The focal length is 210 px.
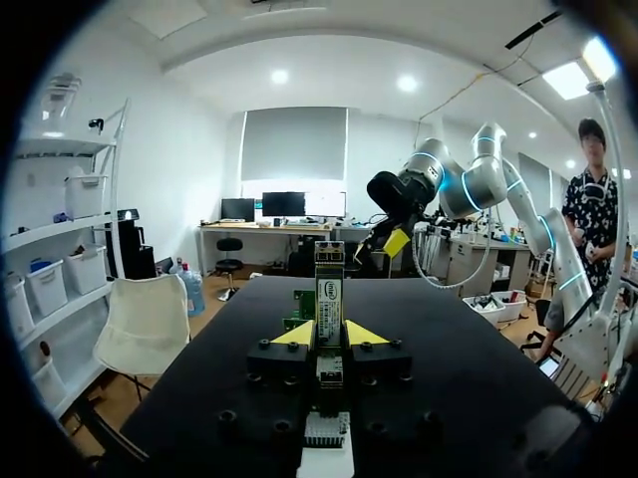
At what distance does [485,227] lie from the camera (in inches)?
93.56

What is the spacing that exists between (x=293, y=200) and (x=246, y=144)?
4.284ft

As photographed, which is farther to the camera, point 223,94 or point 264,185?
point 264,185

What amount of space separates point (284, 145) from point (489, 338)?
3.25 meters

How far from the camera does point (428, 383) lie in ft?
0.83

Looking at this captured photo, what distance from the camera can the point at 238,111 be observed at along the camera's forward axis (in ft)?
8.82

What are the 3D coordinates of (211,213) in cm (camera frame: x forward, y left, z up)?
(279.3, 176.3, 45.4)

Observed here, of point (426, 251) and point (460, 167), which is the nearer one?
point (460, 167)

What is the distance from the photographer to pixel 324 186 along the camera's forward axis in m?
3.00

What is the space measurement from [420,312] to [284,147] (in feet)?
10.03

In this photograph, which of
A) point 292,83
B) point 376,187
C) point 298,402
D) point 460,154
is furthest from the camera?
point 460,154

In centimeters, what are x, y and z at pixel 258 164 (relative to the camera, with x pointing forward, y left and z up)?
(298.5, 109.4, 123.2)

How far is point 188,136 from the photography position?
6.521 feet

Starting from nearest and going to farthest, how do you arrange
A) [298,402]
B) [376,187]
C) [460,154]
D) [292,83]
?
[298,402], [376,187], [292,83], [460,154]

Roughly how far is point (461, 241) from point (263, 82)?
290.7 centimetres

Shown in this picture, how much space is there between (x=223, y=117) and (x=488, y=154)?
11.874ft

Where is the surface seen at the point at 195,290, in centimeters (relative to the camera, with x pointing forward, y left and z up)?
(161.4, 121.9, -42.8)

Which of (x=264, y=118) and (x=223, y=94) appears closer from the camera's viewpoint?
(x=223, y=94)

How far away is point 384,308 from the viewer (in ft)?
1.73

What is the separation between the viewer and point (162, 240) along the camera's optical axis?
5.897 feet

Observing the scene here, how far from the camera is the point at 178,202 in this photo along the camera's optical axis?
2035 mm

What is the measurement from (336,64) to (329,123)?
1.17 metres

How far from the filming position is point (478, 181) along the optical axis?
356mm
